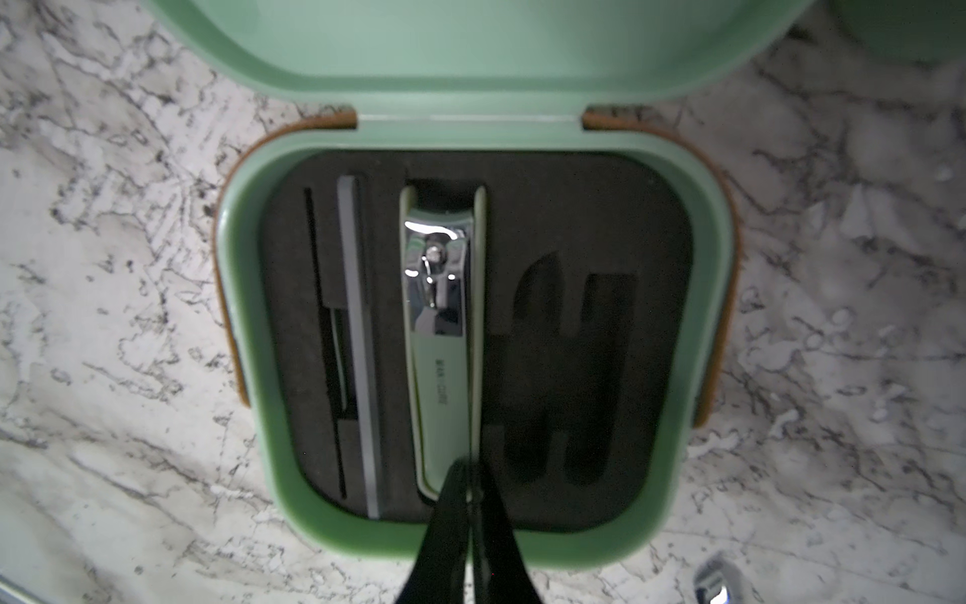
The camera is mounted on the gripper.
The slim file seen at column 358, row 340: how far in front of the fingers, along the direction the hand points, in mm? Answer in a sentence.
Along where the gripper points, the separation between its tips and the slim file seen at column 358, row 340 is 7 mm.
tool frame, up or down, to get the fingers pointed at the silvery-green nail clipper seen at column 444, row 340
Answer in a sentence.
In the end effector's frame, pointing straight at the silvery-green nail clipper seen at column 444, row 340 requires the gripper to move up.
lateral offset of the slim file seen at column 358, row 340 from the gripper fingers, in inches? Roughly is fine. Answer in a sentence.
The horizontal offset in the image from the tool tip to the slim file seen at column 358, row 340 is 1 in to the left.
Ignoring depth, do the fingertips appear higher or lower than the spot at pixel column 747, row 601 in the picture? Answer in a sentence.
The fingertips are higher in the picture.
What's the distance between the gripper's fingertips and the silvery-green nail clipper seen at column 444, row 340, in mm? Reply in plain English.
Straight-line range from the fingertips to the silvery-green nail clipper seen at column 444, row 340: 43 mm.
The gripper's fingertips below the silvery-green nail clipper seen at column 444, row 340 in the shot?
Yes.
